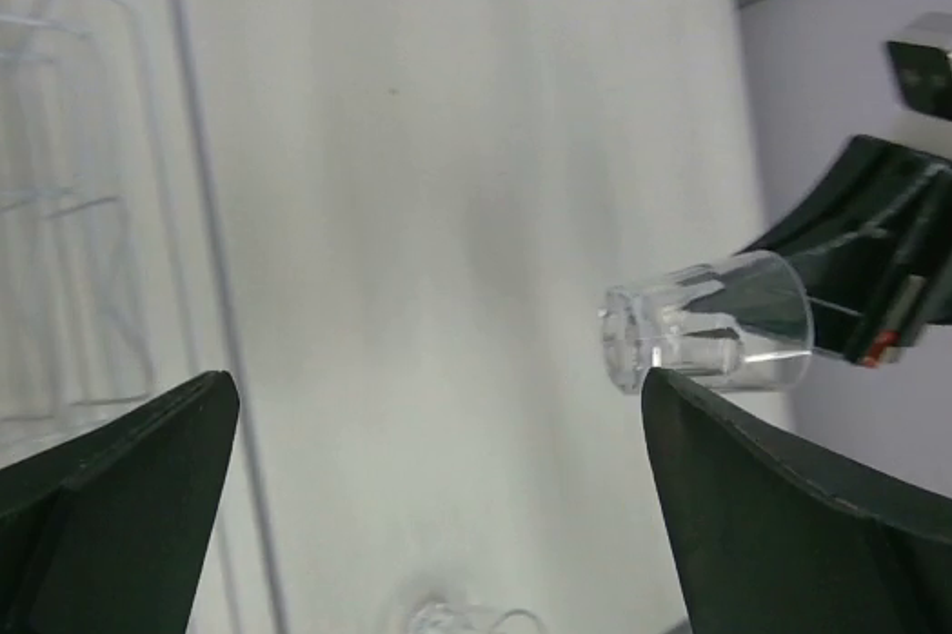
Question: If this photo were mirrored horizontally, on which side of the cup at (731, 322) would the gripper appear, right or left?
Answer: right

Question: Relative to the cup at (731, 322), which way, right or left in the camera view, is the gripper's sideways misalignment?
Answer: left

